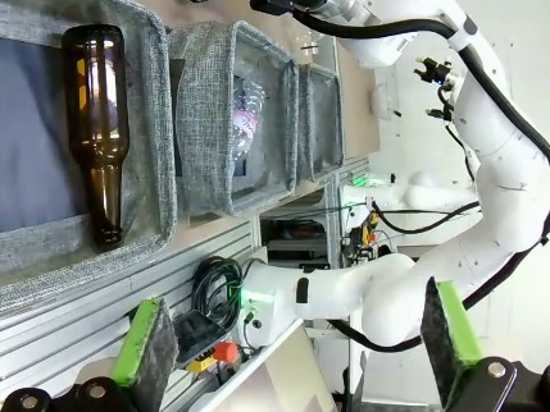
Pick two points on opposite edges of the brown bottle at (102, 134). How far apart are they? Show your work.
Physical span ≈ 5.2 cm
Opposite edges: (69, 137), (128, 133)
Span in the image = √((128 − 69)² + (137 − 133)²) = 59 px
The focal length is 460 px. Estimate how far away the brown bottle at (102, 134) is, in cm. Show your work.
Distance = focal length × physical span / span in the image = 460 × 5.2 / 59 = 40.5 cm
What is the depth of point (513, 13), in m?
2.72
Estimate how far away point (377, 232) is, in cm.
246.7
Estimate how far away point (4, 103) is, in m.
0.34
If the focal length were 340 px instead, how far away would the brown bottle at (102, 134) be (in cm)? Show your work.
Distance = focal length × physical span / span in the image = 340 × 5.2 / 59 = 30.0 cm
